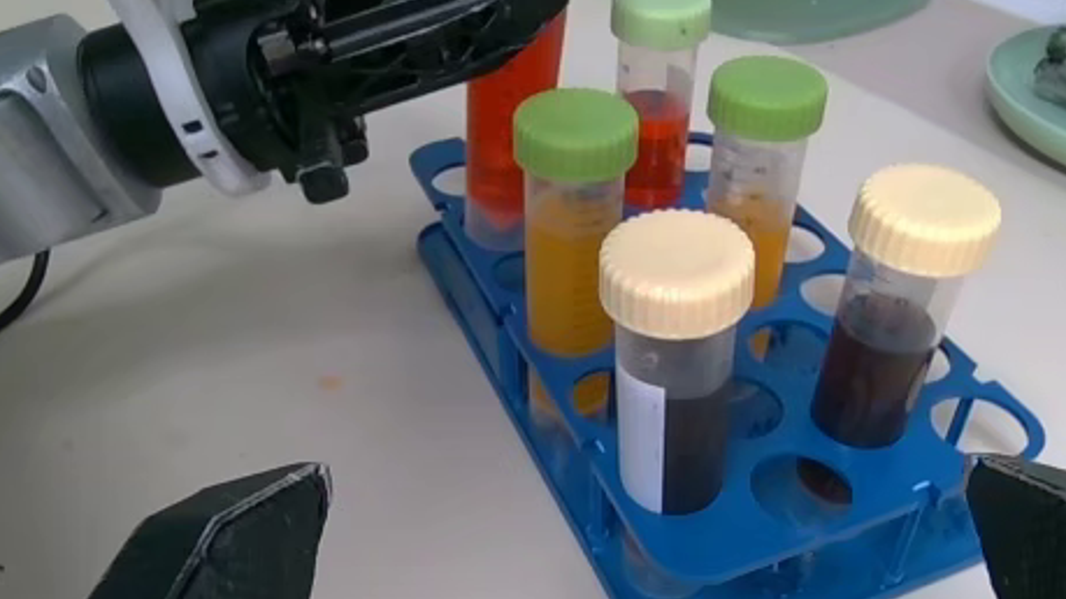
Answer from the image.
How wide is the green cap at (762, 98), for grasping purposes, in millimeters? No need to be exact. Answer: Around 32 mm across.
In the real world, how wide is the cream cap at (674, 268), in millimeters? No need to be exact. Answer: Just about 32 mm.
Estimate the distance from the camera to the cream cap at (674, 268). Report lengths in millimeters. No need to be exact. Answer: I'd estimate 194 mm.
